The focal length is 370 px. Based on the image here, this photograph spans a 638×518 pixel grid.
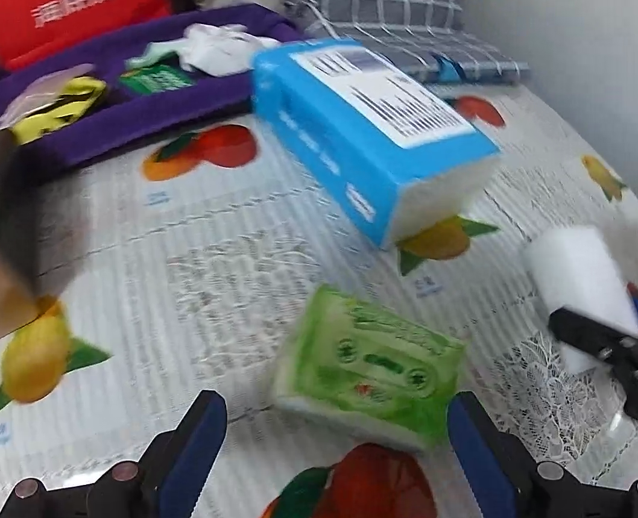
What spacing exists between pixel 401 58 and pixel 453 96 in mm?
65

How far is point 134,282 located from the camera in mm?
185

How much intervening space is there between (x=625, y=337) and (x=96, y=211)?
30.5 centimetres

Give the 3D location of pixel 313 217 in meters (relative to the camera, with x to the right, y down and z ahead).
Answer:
(-0.004, -0.025, 0.221)

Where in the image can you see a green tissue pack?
(374, 364)

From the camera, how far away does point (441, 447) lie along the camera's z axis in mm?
148

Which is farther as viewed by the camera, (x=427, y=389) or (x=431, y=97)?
(x=431, y=97)

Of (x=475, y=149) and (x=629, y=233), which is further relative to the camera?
(x=629, y=233)

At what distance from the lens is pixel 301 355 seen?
14.2 centimetres

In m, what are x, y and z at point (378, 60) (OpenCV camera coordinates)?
(0.040, -0.142, 0.234)

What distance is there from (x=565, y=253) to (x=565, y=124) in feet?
1.003

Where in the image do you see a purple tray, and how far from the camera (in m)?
(147, 119), 0.231 m

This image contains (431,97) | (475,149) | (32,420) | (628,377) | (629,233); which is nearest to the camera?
(628,377)

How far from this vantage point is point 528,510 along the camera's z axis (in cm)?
5.5

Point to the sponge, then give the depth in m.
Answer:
(582, 280), 0.158 m

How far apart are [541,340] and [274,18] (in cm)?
37.8

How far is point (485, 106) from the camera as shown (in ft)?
1.093

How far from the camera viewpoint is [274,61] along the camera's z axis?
220 mm

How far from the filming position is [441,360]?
14.6cm

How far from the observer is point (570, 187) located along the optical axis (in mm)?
278

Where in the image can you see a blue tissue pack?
(374,135)
